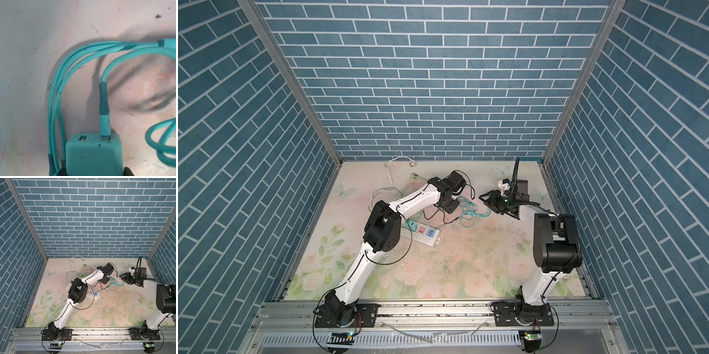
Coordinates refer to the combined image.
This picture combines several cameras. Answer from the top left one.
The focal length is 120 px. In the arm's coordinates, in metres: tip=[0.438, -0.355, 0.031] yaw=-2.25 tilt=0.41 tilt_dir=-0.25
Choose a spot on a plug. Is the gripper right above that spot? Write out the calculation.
Plug: at (93, 158)
Where the gripper would land: (92, 173)
Gap right in the image ≈ 0.003 m
Gap up in the image ≈ 0.019 m
Image right, in the arm's axes = (cos(yaw), sin(yaw)) = (cos(-2.25), sin(-2.25)) = (-0.628, -0.778)
Image up, in the arm's axes = (-sin(yaw), cos(yaw)) = (0.778, -0.628)
Move = gap right · image right + gap up · image up = 0.003 · (-0.628, -0.778) + 0.019 · (0.778, -0.628) = (0.013, -0.014) m
Goal = tip + move = (0.438, -0.355) + (0.013, -0.014) = (0.451, -0.369) m
Length of the move = √(0.013² + (-0.014)²) = 0.019 m
Lined up (within 0.02 m)? 0.019 < 0.02, so yes
